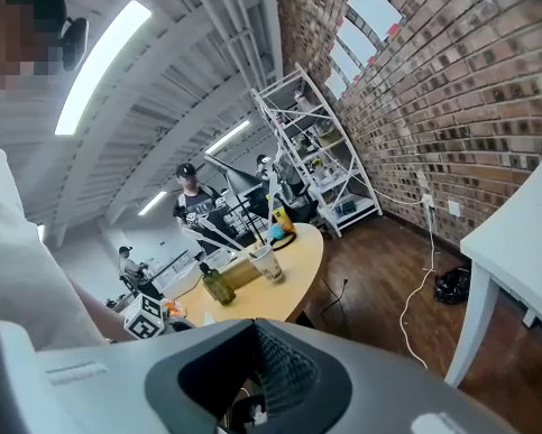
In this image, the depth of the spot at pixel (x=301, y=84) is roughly 1.8 meters.
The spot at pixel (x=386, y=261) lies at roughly 1.2 meters from the camera.
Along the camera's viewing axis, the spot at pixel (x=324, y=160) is 2.2 meters out.
